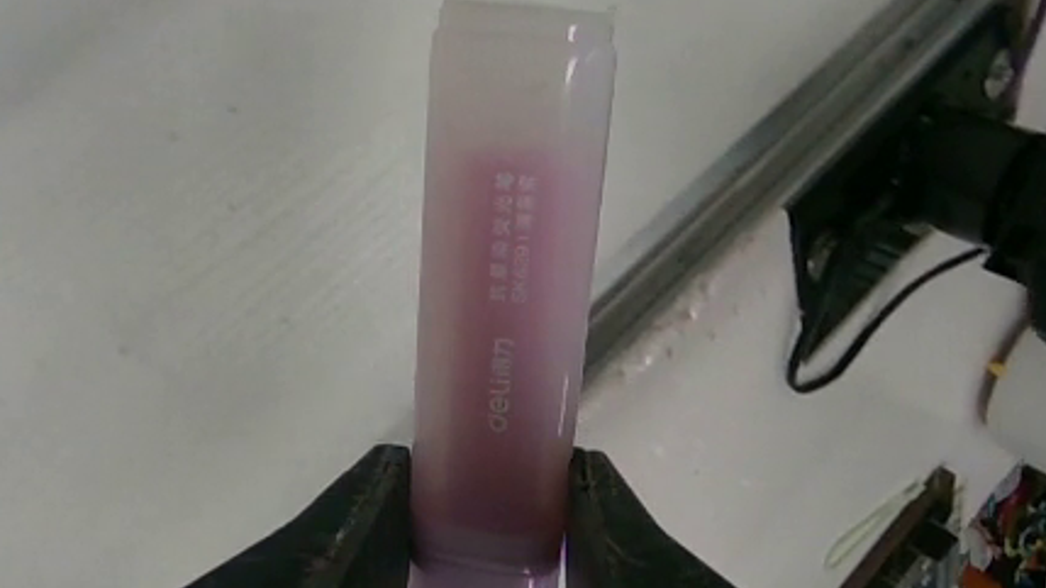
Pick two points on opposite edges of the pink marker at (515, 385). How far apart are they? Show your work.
Real span ≈ 2.2 cm
Edges: (416, 379), (579, 390)
Span in pixels = √((579 − 416)² + (390 − 379)²) = 163 px
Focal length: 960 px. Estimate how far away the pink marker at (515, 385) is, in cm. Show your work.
Depth = focal length × real span ÷ span in pixels = 960 × 2.2 ÷ 163 = 13.0 cm
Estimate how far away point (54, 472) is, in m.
0.26
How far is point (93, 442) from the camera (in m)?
0.26
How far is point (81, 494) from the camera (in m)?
0.26
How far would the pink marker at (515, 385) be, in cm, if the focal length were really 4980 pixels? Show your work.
Depth = focal length × real span ÷ span in pixels = 4980 × 2.2 ÷ 163 = 67.2 cm
